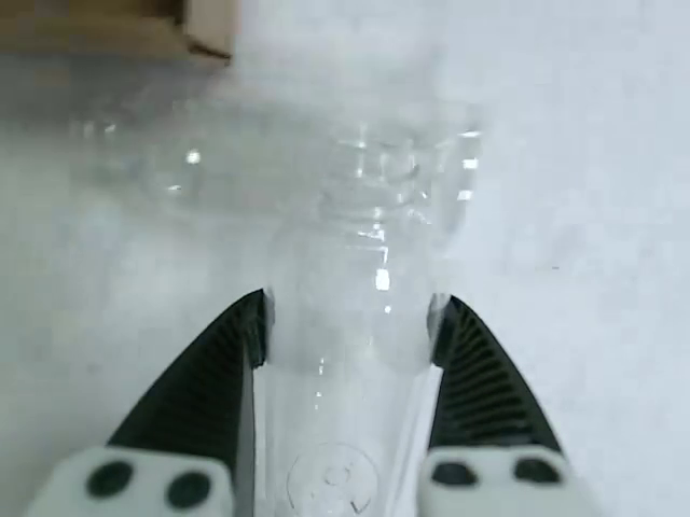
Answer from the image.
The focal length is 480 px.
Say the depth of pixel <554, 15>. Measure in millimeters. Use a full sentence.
Looking through the camera, pixel <554, 15> is about 150 mm away.
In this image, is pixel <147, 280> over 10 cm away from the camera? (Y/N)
Y
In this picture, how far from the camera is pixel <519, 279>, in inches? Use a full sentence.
Measured from the camera, pixel <519, 279> is 6.7 in away.
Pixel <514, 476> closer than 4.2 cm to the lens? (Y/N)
N
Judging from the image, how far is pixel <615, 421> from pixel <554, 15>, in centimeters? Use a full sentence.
The distance from pixel <615, 421> to pixel <554, 15> is 14.7 cm.
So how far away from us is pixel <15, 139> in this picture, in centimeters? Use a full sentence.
The estimated depth of pixel <15, 139> from the camera is 16.1 cm.
